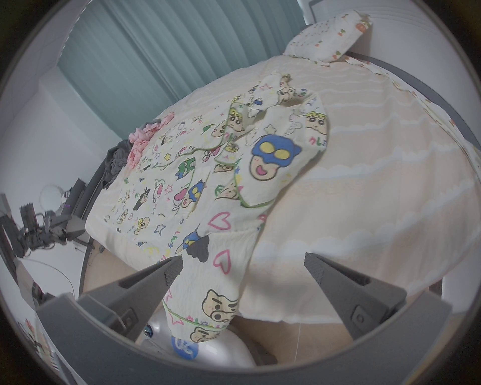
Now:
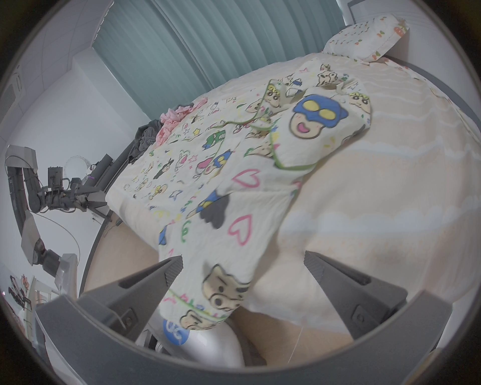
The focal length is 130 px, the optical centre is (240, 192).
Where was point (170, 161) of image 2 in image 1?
[146, 190]
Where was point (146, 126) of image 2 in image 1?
[116, 148]
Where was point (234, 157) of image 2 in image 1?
[207, 193]
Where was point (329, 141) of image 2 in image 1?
[285, 177]
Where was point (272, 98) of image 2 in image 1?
[235, 122]
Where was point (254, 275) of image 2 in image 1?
[239, 294]
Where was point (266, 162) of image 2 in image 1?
[234, 203]
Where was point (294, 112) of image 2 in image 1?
[253, 154]
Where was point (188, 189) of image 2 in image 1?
[171, 224]
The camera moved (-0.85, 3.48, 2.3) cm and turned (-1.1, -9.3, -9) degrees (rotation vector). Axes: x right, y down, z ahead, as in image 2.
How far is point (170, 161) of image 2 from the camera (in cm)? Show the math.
In image 1: (146, 190)
Lens distortion: too large to triangulate
Estimated depth ≈ 28.8 cm
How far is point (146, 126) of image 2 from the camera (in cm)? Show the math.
In image 1: (116, 148)
Lens distortion: too large to triangulate
Estimated depth ≈ 71.8 cm
